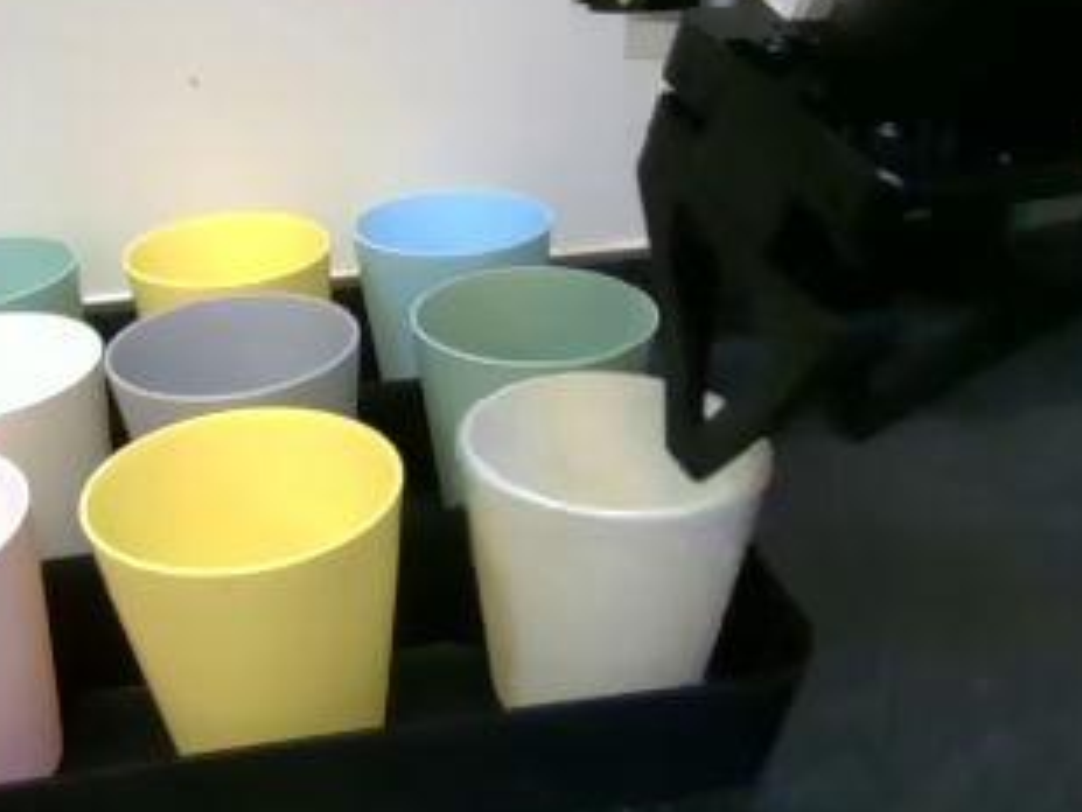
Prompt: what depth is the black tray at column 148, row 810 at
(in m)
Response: 0.26 meters

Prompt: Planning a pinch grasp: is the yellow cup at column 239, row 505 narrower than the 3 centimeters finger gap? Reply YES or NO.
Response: NO

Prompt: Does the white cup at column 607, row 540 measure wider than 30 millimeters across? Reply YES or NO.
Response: YES

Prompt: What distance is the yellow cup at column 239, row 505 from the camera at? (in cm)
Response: 29 centimeters

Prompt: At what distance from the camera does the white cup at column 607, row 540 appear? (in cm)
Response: 25 centimeters

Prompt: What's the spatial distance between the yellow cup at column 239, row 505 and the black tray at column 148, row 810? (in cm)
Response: 8 centimeters

